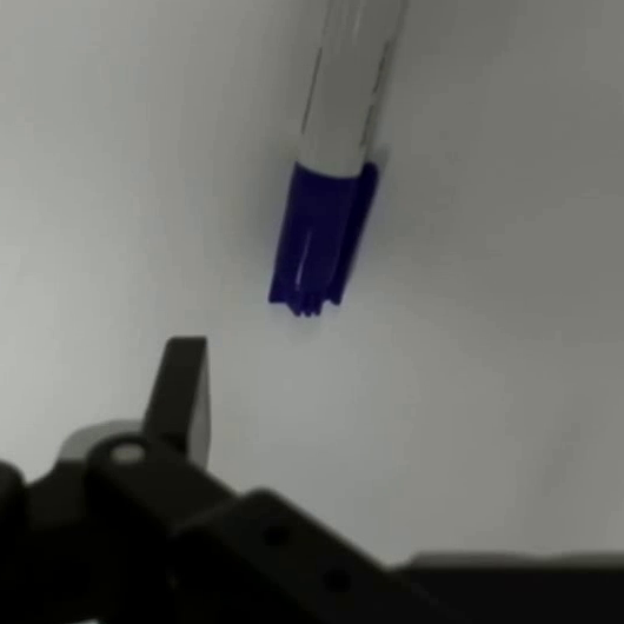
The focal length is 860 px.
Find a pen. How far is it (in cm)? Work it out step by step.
Location: (351, 74)
Edge pixels: (314, 65), (387, 80)
Size in pixels = √((387 - 314)² + (80 - 65)²) = 75 px
Physical size ≈ 1.7 cm
Depth = focal length × physical size / size in pixels = 860 × 1.7 / 75 = 19.5 cm
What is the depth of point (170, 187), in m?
0.21
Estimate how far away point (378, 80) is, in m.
0.20
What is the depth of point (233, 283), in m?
0.23
